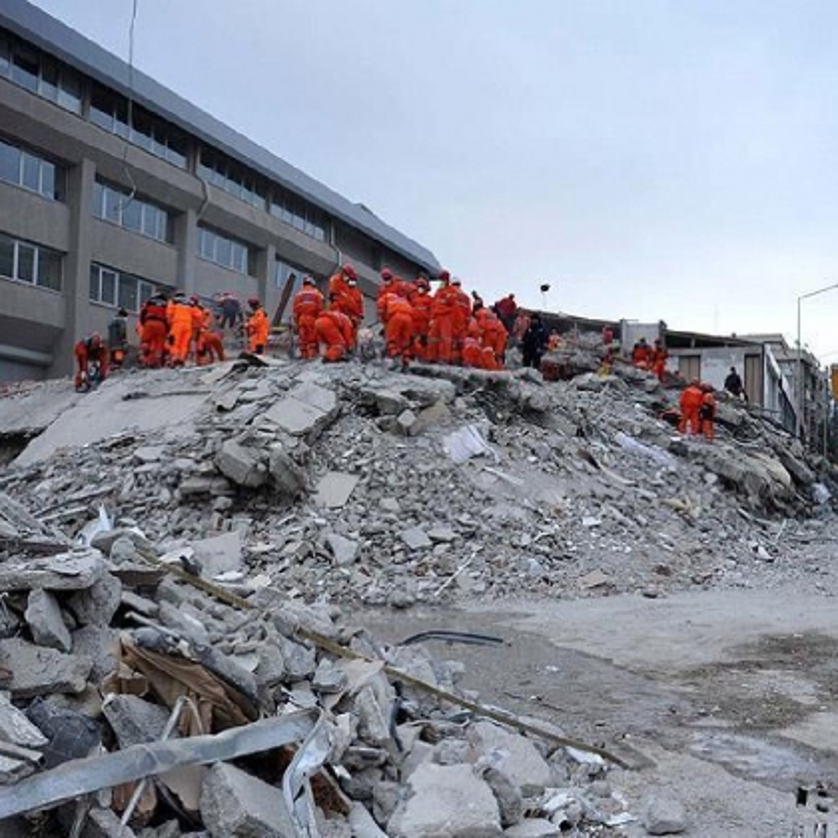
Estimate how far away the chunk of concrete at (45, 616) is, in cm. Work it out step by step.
Edges: (35, 588), (62, 652)
True size ≈ 28.5 cm
Size in the image = √((62 - 35)² + (652 - 588)²) = 69 px
Focal length ≈ 940 px
Depth = focal length × true size / size in the image = 940 × 28.5 / 69 = 388.3 cm
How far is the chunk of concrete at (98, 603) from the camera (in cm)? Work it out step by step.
Edges: (102, 573), (102, 627)
True size ≈ 24.0 cm
Size in the image = 627 - 573 = 54 px
Depth = focal length × true size / size in the image = 940 × 24.0 / 54 = 417.8 cm
